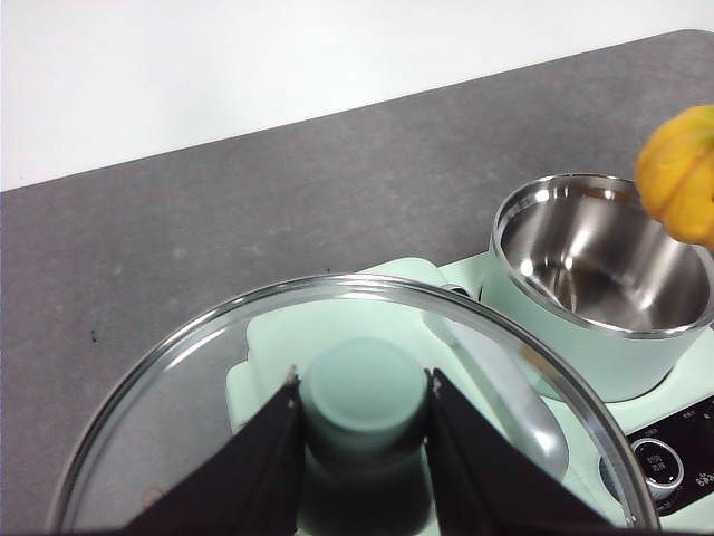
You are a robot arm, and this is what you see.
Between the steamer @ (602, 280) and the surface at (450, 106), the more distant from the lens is the surface at (450, 106).
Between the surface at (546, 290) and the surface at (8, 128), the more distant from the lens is the surface at (8, 128).
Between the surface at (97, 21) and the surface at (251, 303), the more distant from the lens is the surface at (97, 21).
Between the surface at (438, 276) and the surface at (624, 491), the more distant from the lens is the surface at (438, 276).
